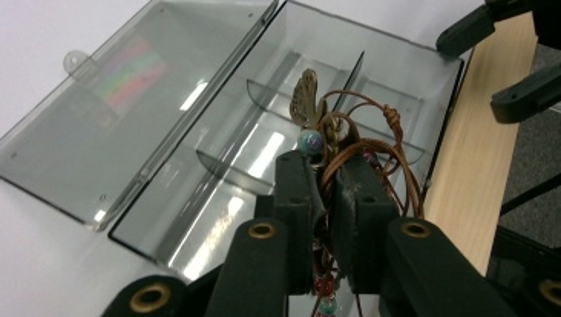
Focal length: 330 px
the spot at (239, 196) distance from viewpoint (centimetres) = 19.9
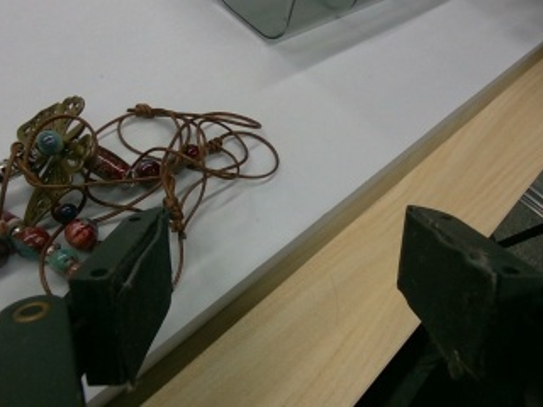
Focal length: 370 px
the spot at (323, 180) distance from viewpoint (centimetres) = 15.9
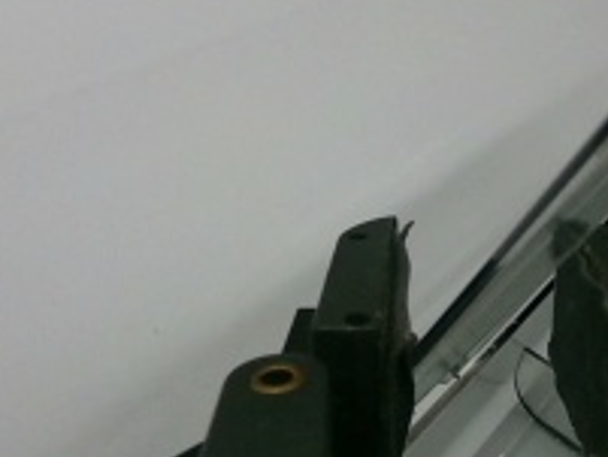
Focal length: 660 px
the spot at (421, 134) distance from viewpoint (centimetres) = 29.0
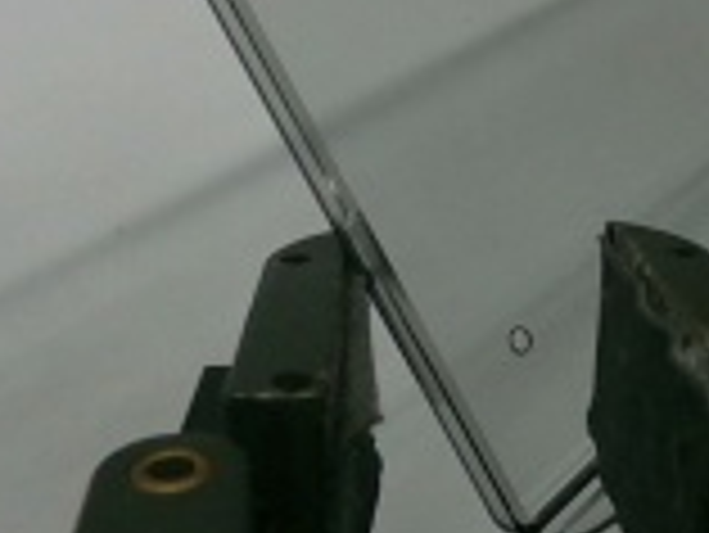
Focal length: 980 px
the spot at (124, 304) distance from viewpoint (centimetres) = 16.0
